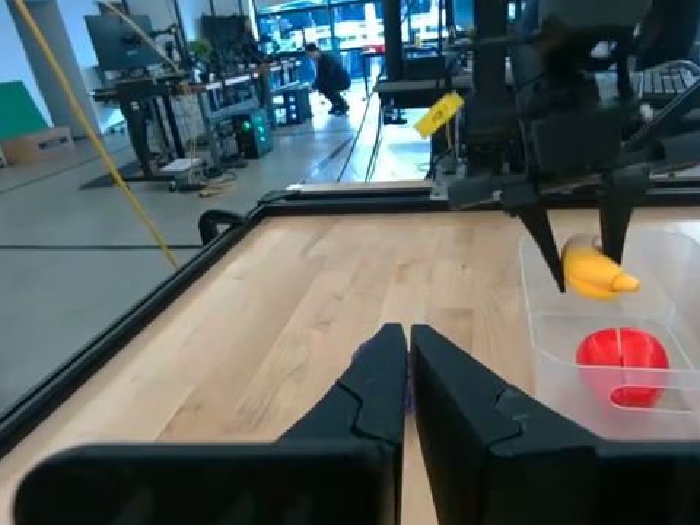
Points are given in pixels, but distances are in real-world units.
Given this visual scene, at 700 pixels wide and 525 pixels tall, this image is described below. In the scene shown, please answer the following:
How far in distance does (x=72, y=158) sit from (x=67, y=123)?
22.07 inches

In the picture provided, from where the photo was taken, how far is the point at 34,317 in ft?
8.07

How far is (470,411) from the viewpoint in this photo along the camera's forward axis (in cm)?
6.6

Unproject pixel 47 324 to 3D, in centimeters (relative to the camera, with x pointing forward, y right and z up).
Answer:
(236.3, -149.1, -30.6)

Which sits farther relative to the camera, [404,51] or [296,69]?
[296,69]

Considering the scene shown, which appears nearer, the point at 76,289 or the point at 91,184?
the point at 76,289

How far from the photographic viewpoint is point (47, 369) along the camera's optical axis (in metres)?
2.00

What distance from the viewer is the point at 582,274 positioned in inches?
12.78

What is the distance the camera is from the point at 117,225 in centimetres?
367.0

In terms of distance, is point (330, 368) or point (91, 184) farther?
point (91, 184)

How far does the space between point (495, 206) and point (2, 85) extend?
6844 mm

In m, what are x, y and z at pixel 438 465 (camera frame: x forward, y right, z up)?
(0.081, 0.015, -0.035)

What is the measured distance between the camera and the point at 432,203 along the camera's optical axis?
73.4 cm

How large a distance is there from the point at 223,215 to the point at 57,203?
14.748 ft

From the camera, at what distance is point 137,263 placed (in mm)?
2965

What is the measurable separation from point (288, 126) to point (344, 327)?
567.9 cm

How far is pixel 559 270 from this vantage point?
1.157 ft
